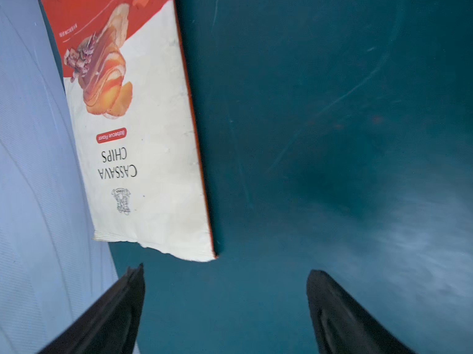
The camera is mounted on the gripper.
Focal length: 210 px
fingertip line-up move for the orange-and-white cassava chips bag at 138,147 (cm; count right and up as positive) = [-8.0, 1.8]
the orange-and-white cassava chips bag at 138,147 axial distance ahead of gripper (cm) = 11.3
